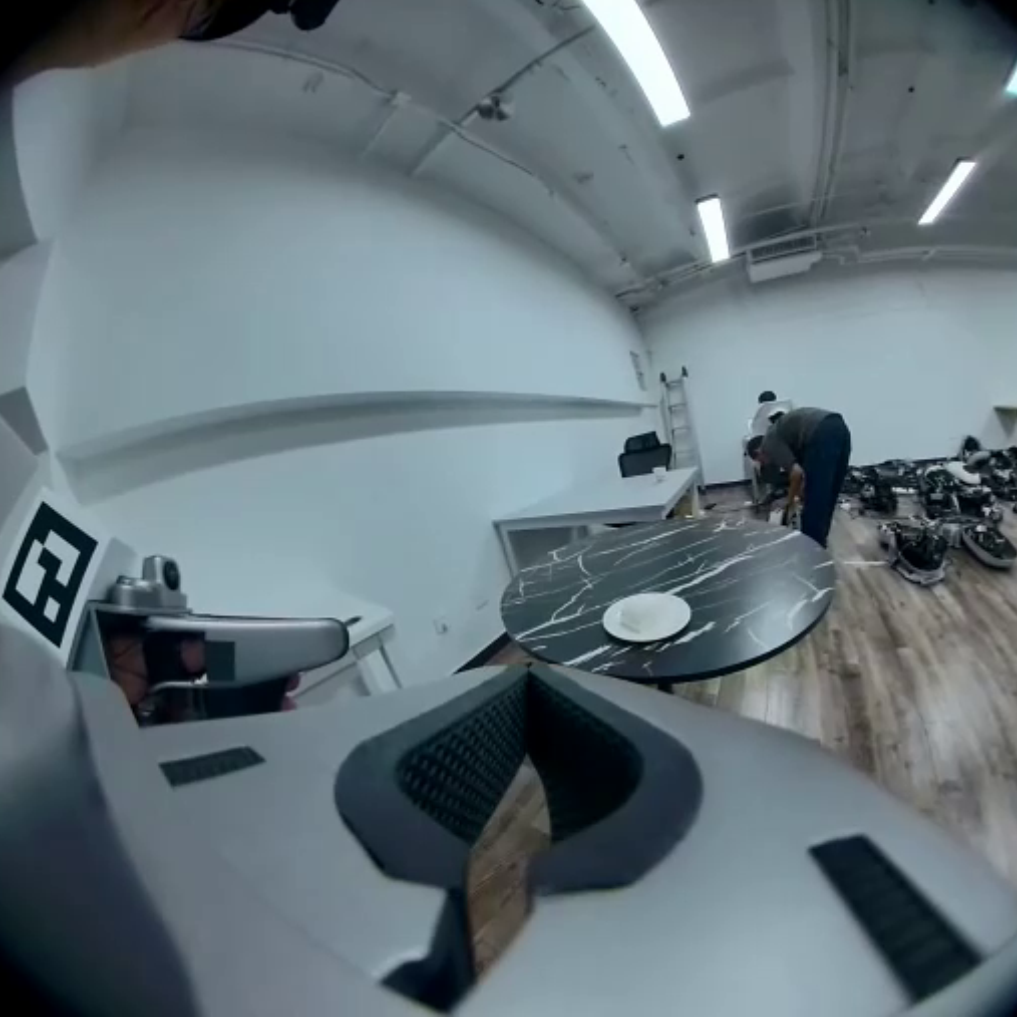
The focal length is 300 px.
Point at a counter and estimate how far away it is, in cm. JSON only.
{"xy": [735, 560], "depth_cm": 61.9}
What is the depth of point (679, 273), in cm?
318.9
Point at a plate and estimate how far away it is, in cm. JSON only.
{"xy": [644, 616], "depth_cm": 48.8}
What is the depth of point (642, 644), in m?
0.447
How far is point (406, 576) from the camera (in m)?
1.325
